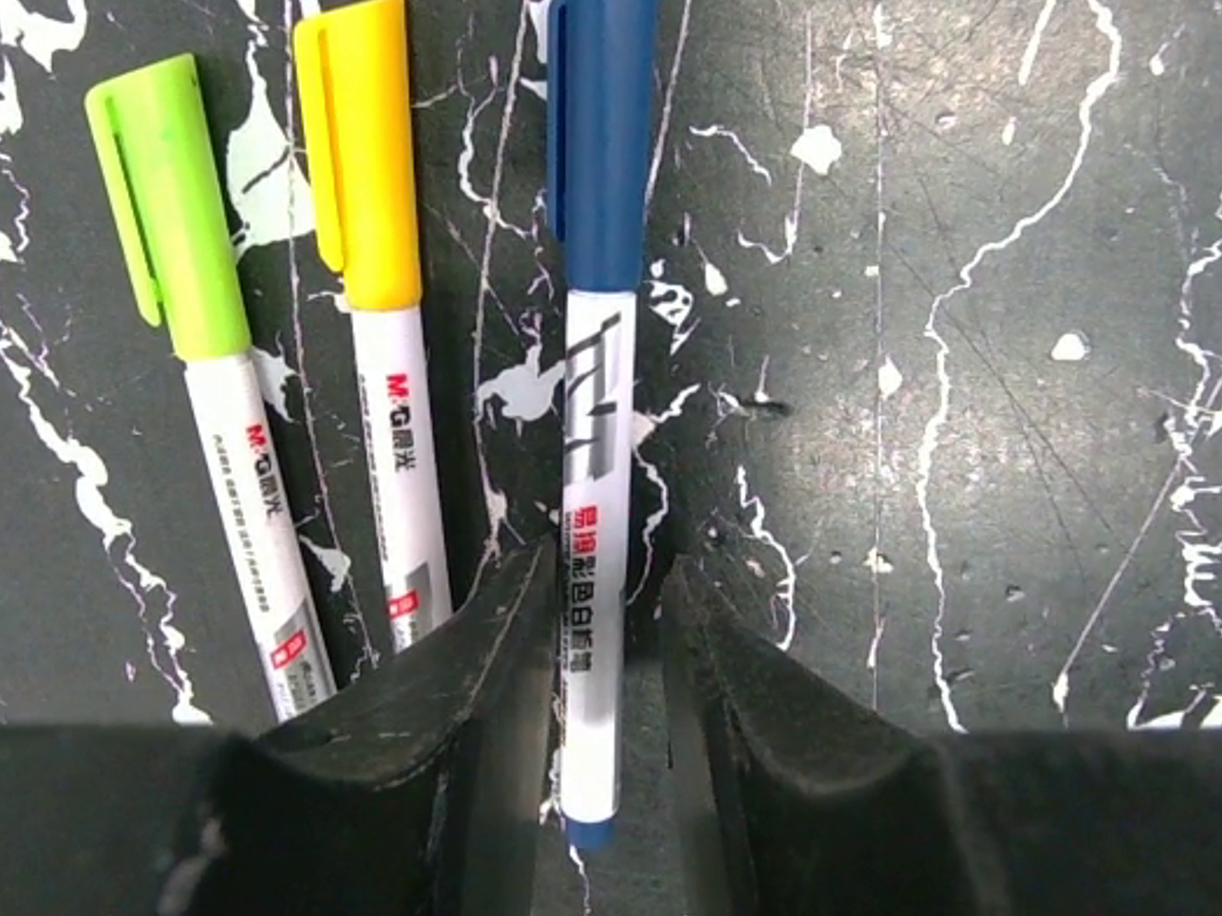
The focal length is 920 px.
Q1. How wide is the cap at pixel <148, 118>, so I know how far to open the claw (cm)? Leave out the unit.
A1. 1.5

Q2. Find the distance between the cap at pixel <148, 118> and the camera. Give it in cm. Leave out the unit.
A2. 12.3

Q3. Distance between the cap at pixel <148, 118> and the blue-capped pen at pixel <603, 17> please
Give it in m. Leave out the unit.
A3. 0.063

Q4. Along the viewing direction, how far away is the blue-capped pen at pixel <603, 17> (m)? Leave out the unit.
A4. 0.116

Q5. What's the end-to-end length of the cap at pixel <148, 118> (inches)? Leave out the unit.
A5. 1.6

